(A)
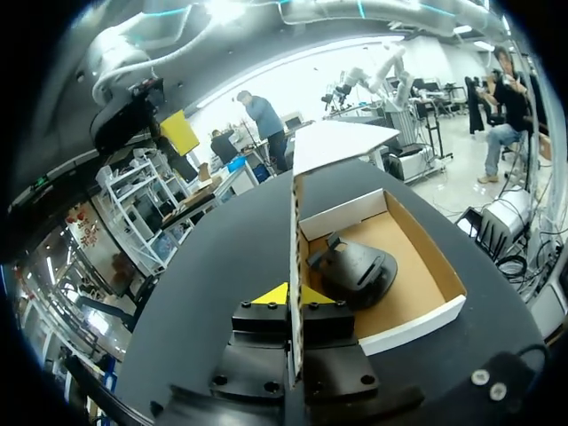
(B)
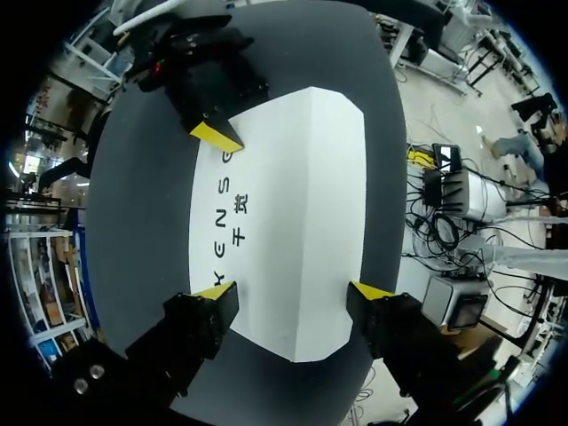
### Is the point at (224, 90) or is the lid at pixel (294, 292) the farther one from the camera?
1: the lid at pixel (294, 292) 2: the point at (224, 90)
2

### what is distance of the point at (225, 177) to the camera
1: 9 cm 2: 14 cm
2

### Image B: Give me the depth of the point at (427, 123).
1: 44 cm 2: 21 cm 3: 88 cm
3

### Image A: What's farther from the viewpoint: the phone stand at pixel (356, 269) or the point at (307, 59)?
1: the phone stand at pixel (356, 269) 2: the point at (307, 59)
2

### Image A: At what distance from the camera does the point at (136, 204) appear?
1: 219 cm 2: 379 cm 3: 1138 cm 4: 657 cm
1

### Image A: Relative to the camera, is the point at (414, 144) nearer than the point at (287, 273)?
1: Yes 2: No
2

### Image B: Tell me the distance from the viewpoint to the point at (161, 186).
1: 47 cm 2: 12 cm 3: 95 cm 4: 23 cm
4

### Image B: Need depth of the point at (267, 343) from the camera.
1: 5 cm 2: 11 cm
2

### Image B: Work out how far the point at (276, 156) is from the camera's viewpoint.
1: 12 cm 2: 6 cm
1

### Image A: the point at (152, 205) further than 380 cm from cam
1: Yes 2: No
2

